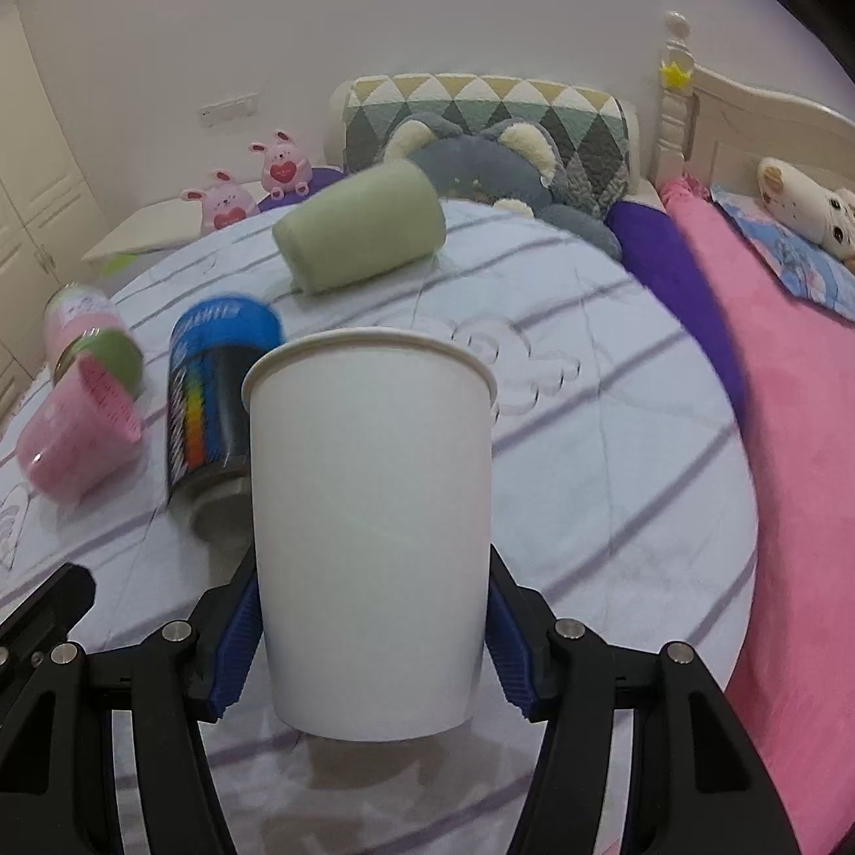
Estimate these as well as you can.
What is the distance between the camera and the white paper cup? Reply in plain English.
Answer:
Seen from the camera, the white paper cup lies at a depth of 3 inches.
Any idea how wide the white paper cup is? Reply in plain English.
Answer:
The real width of the white paper cup is roughly 2 inches.
